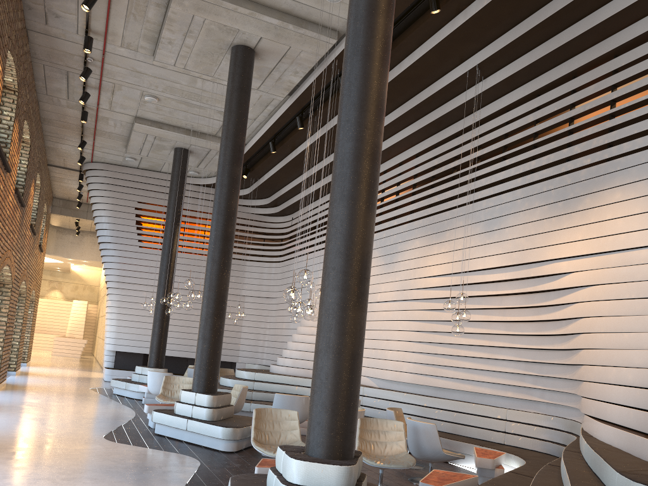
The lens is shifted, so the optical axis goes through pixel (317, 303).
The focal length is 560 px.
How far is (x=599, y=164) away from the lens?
6519mm

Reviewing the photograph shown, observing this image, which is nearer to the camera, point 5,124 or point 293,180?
point 5,124

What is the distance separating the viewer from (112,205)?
52.0ft

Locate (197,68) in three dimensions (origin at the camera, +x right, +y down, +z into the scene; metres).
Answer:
(-2.03, -3.96, 9.42)

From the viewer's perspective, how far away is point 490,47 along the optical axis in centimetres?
741

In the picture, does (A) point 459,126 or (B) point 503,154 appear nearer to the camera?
(B) point 503,154

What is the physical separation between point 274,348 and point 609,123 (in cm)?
1102

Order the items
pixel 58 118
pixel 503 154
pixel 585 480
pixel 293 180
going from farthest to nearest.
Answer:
1. pixel 293 180
2. pixel 58 118
3. pixel 503 154
4. pixel 585 480

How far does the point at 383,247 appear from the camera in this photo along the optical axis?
10.9m

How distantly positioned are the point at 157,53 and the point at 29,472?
6719 millimetres

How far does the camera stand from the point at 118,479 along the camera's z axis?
5.62 m

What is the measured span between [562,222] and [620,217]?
78 centimetres

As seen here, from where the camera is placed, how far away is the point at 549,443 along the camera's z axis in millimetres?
7674

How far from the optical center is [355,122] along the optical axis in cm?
426

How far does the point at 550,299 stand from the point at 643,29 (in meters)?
3.13

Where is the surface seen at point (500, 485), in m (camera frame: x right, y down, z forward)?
(1.76, 1.75, 5.36)

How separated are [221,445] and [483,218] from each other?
16.2 feet

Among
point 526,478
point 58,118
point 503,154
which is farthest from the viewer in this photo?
point 58,118

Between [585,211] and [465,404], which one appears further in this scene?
[465,404]

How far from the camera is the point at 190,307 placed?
31.3 feet

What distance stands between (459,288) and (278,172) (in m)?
6.81

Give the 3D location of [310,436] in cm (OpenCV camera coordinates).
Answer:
(-5, 99, 414)

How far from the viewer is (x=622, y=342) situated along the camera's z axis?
5727mm
